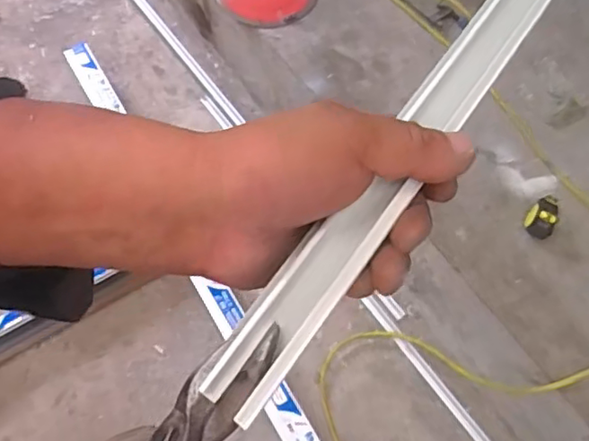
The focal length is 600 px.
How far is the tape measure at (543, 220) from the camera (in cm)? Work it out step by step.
Opposite edges: (541, 197), (541, 240)
True size: about 6.9 cm
Size in the image = 240 - 197 = 43 px
Depth = focal length * true size / size in the image = 600 * 6.9 / 43 = 96.3 cm
